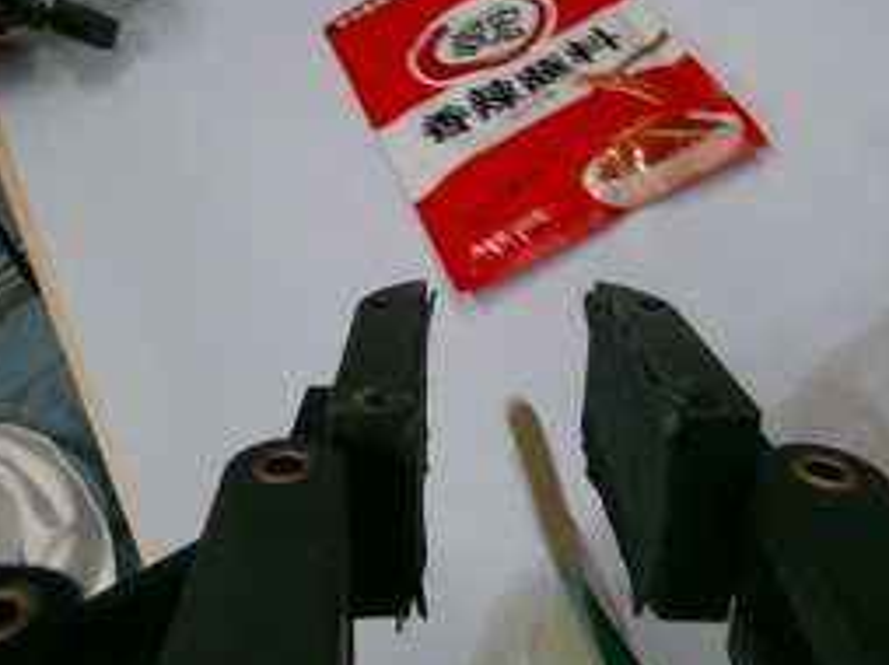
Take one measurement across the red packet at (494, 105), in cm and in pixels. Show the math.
Real size: about 15.8 cm
Opposite edges: (389, 160), (656, 21)
Apparent size = sqrt((656 - 389)^2 + (160 - 21)^2) = 301 px
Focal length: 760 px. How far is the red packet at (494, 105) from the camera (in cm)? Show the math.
Distance = focal length * real size / apparent size = 760 * 15.8 / 301 = 39.9 cm
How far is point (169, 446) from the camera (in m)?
0.362
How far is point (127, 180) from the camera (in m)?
0.460
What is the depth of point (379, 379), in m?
0.080
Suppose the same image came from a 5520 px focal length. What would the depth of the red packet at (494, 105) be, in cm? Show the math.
Distance = focal length * real size / apparent size = 5520 * 15.8 / 301 = 289.8 cm
